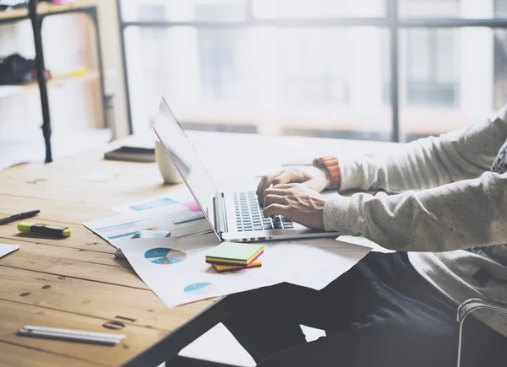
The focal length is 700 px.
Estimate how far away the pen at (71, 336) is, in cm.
100.7
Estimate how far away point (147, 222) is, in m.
1.498
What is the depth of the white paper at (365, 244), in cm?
137.1
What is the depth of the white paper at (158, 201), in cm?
164.9
